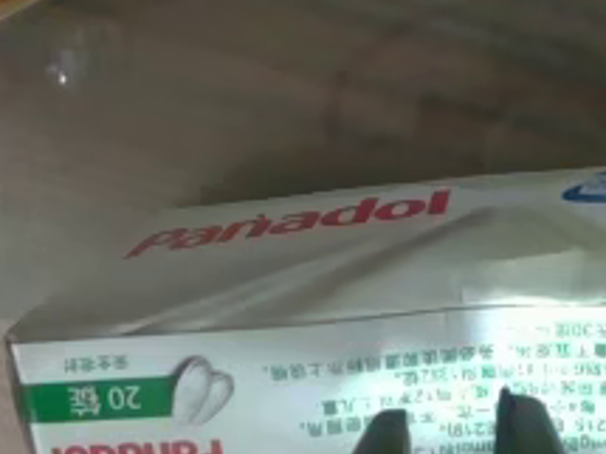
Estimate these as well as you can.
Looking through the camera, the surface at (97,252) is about eighteen centimetres away.
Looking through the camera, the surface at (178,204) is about seventeen centimetres away.
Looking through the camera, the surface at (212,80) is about sixteen centimetres away.
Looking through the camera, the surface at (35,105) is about seventeen centimetres away.
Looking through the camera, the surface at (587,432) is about eleven centimetres away.
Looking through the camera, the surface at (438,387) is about eleven centimetres away.
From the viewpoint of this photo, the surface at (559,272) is eleven centimetres away.
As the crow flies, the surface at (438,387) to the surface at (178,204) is seven centimetres.
